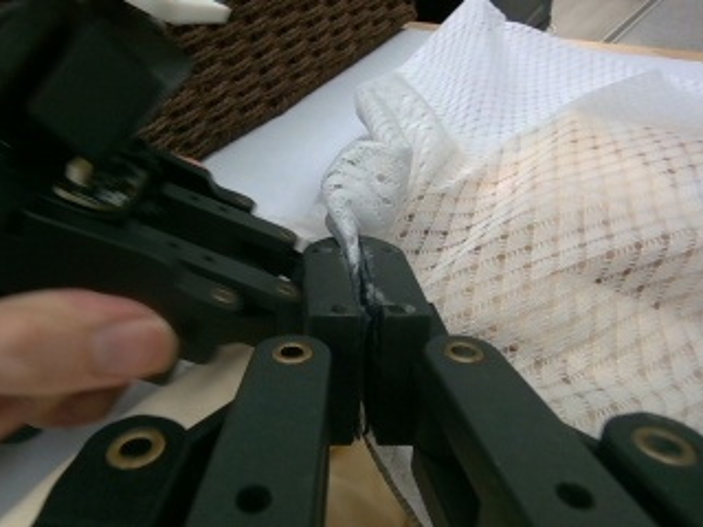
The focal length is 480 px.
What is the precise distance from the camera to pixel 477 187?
0.617 ft

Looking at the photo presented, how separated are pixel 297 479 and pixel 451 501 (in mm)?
35

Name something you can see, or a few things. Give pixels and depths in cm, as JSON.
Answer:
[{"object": "hem", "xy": [352, 236], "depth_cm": 13.8}]

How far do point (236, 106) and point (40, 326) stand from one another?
0.267 m

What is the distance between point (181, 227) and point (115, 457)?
0.318 feet

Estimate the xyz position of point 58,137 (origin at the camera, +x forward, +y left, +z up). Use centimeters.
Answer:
(9.1, 5.9, 2.5)

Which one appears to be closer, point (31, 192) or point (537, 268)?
point (31, 192)

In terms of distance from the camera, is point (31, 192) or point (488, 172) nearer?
point (31, 192)

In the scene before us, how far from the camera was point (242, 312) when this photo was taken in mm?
109

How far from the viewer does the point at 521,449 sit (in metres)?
0.066

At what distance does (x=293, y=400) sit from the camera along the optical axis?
7.5cm

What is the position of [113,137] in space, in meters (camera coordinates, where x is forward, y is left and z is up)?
(0.093, 0.048, 0.025)

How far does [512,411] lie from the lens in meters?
0.073

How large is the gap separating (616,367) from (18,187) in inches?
6.54

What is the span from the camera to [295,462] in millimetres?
63

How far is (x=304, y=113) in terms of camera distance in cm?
35.3

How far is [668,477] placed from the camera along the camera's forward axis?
0.209ft

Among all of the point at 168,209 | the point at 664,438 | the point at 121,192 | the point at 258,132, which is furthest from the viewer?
the point at 258,132
